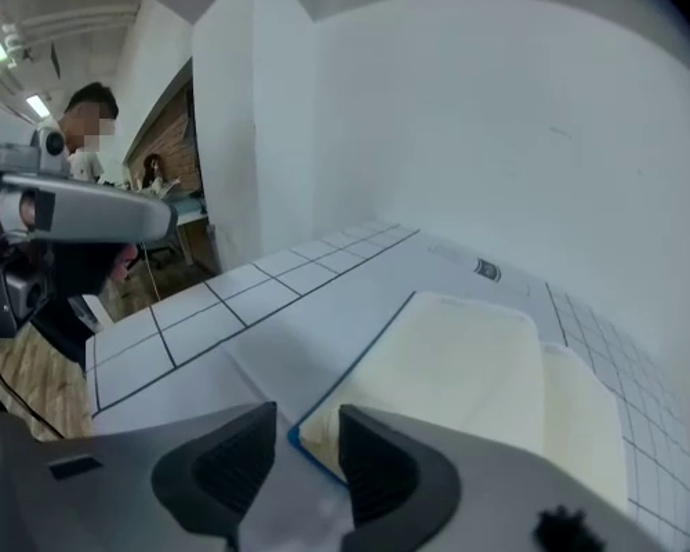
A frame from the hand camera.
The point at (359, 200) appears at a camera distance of 54.7 centimeters.
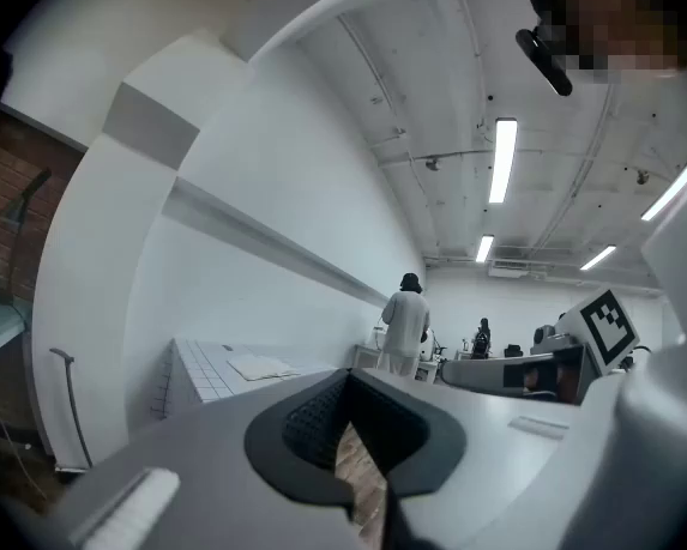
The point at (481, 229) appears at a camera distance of 301.4 centimeters.
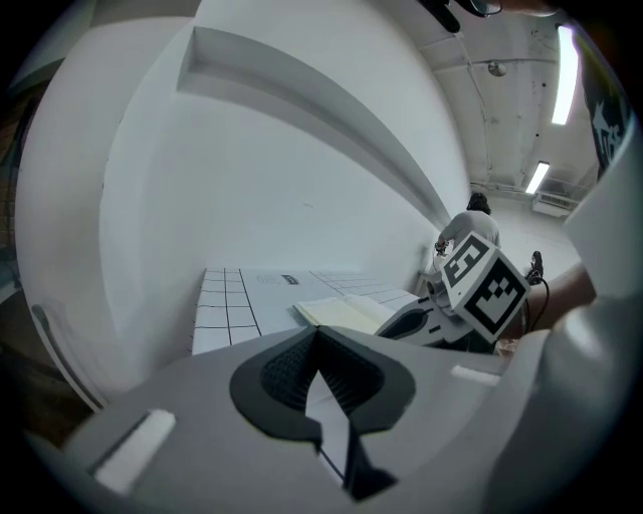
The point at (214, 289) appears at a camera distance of 33.0 centimeters.
